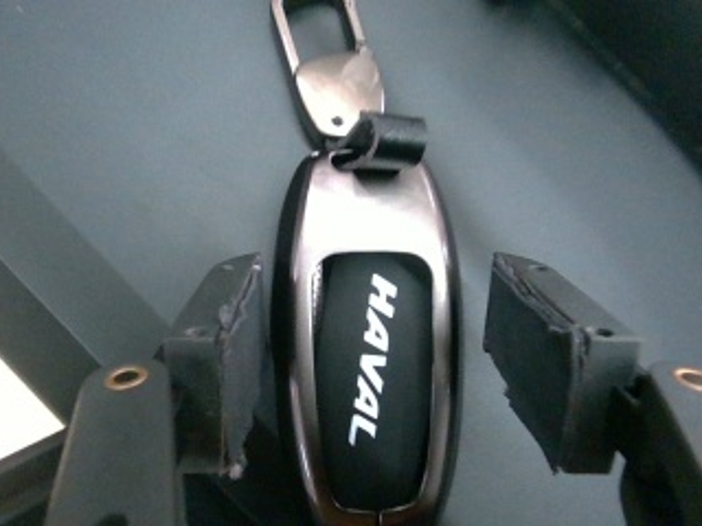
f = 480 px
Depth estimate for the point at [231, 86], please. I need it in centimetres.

approximately 11.9 centimetres

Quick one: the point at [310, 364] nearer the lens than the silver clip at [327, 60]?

yep

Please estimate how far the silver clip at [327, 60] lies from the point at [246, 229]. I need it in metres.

approximately 0.048 metres

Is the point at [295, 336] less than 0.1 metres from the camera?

yep

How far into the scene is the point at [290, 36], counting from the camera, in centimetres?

approximately 12.2 centimetres

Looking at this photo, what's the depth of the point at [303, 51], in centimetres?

approximately 12.3 centimetres

